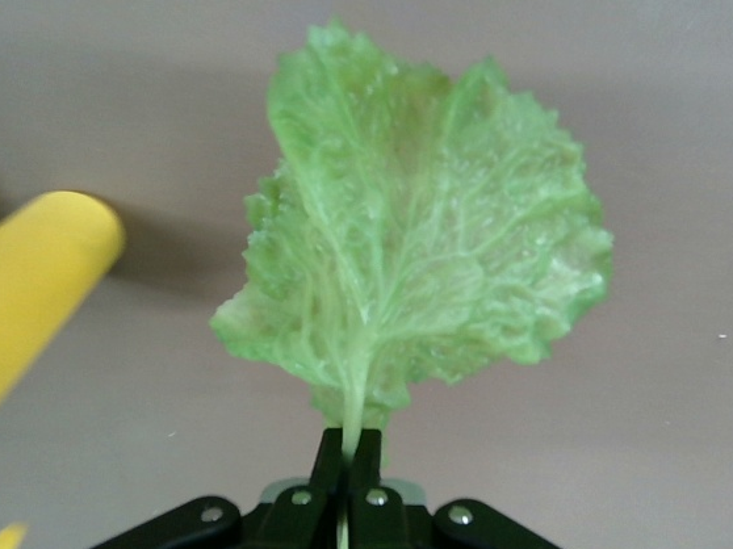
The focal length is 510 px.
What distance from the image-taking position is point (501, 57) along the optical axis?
25.1cm

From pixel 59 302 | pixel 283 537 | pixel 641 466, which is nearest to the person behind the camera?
pixel 283 537

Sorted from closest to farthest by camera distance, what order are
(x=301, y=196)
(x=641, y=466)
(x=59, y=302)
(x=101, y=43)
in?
1. (x=301, y=196)
2. (x=59, y=302)
3. (x=101, y=43)
4. (x=641, y=466)

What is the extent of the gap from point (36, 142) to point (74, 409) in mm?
181

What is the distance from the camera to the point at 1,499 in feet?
1.27

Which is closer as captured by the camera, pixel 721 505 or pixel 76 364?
pixel 76 364

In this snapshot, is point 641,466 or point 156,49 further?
point 641,466

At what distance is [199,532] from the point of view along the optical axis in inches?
4.12

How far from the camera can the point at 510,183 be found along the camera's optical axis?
13.0 cm

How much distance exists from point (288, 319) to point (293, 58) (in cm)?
6.6

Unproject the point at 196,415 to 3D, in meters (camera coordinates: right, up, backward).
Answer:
(-0.117, -0.097, -0.354)

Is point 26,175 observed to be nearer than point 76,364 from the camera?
Yes

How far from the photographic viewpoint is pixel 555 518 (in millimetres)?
424

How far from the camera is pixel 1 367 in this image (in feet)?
0.56

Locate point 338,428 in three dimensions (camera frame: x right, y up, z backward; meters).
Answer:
(-0.009, -0.048, -0.158)

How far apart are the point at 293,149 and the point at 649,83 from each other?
227 mm

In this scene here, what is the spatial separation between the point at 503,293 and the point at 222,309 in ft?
0.25

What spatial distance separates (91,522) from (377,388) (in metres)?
0.37

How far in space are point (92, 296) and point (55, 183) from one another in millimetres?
70

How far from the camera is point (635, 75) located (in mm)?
257

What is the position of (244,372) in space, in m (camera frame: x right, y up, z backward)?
(-0.080, -0.065, -0.338)

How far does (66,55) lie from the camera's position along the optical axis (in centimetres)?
24.6

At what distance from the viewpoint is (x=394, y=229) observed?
128mm
